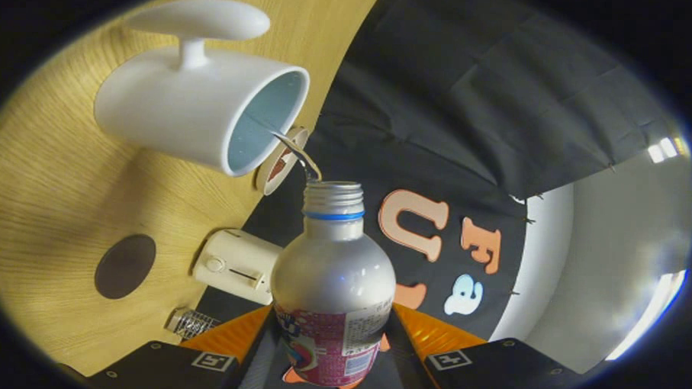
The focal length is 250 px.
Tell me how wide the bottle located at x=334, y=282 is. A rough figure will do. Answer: about 58 millimetres
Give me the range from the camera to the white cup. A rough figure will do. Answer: about 72 millimetres
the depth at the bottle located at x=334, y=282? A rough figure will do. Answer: about 101 millimetres
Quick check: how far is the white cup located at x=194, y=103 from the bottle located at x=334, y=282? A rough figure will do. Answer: about 97 millimetres
